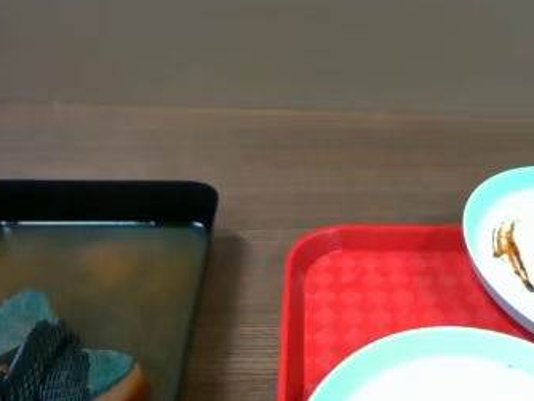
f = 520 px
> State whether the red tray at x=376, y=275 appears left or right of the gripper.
Right
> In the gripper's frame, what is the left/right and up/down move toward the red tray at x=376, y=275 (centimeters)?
Right by 2.5 cm, then down by 15.3 cm
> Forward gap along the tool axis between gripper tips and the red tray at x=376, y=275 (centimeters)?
22.4 cm
